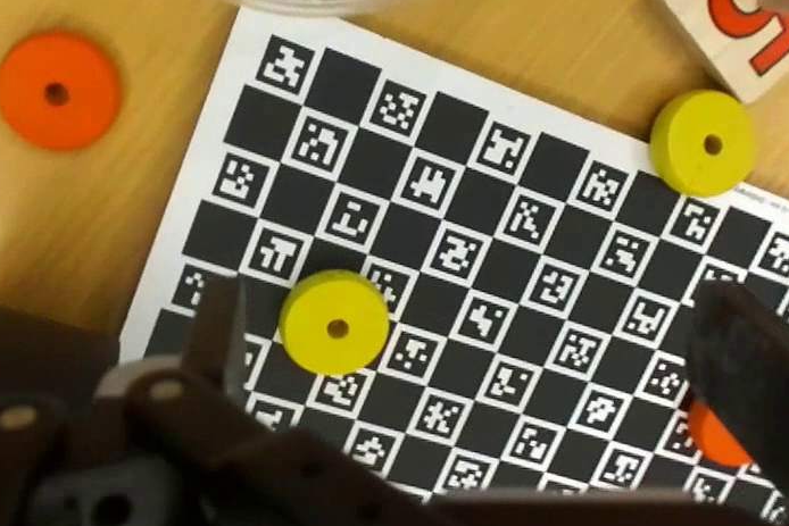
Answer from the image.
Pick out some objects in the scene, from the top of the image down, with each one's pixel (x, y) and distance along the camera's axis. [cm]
1. yellow wooden ring: [702, 143]; 28.3 cm
2. yellow wooden ring: [333, 323]; 28.5 cm

